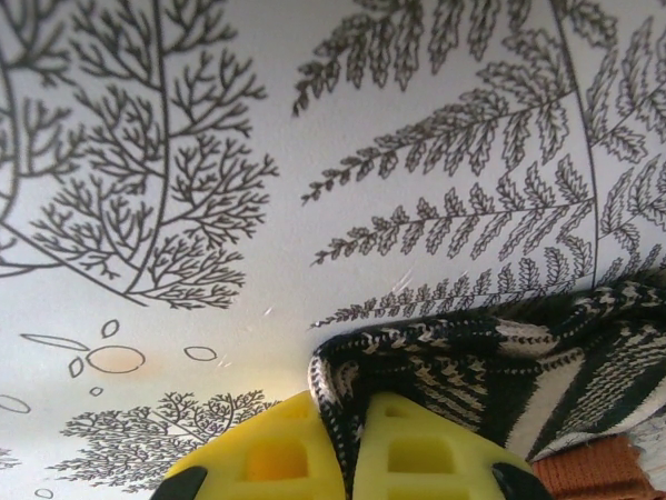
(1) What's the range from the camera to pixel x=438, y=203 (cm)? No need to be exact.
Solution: 6 cm
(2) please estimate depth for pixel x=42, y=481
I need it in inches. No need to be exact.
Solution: 4 in
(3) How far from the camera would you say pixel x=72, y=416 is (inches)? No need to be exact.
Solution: 3 in
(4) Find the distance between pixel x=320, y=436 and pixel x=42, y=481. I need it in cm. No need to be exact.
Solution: 8 cm
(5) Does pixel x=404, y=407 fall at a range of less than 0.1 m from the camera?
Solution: Yes
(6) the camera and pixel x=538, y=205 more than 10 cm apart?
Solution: No
